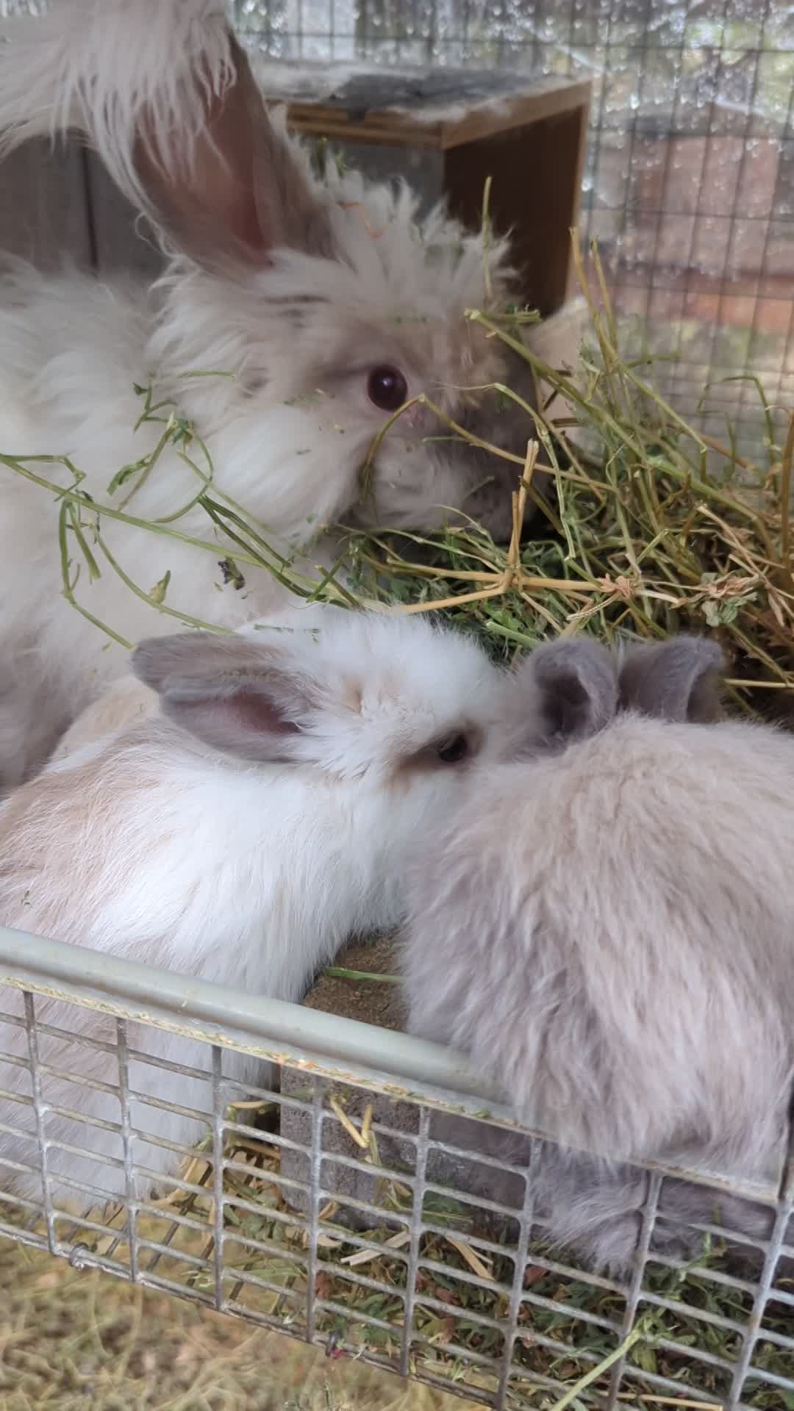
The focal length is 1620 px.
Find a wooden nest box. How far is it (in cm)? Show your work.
Location: (459, 145)
Edge pixels: (253, 58), (578, 202)
Span in the image = sqrt((578 - 253)**2 + (202 - 58)**2) = 355 px
True span ~ 21.0 cm
Depth = focal length * true span / span in the image = 1620 * 21.0 / 355 = 95.8 cm
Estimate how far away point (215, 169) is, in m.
0.811
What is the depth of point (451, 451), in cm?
81.0
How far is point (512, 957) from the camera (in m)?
0.565
